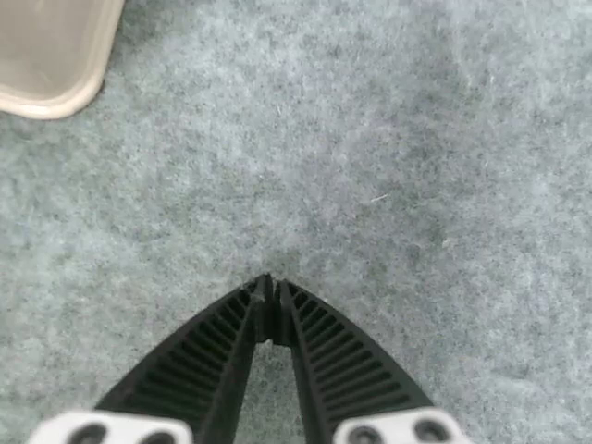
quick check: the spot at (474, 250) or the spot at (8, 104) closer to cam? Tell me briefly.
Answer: The spot at (8, 104) is closer.
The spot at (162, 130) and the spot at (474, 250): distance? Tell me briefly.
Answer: They're about 12.4 cm apart.
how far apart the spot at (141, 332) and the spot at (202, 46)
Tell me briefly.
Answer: Estimated: 10.2 cm.
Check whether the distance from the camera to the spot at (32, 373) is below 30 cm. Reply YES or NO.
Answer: YES
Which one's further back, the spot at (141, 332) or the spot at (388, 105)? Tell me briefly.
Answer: It's the spot at (388, 105).
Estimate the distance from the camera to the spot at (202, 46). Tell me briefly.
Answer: 15.1 cm.
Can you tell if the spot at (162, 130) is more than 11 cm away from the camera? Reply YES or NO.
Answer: YES
